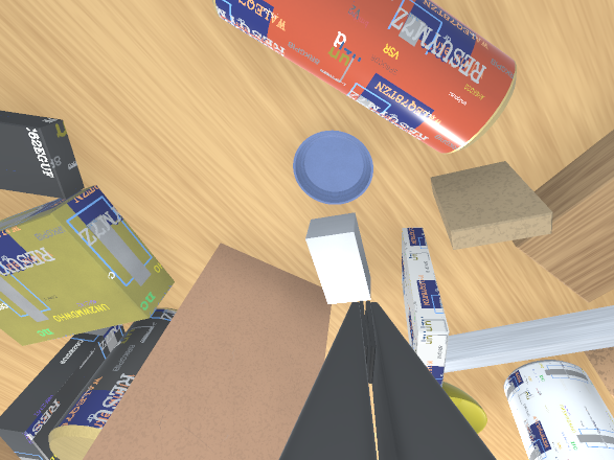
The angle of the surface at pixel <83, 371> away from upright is 0 degrees.
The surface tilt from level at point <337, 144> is 0 degrees.
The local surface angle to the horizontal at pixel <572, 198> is 89 degrees.
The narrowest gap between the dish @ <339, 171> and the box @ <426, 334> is 4.3 cm.
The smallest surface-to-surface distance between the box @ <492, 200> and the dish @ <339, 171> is 3.8 cm.
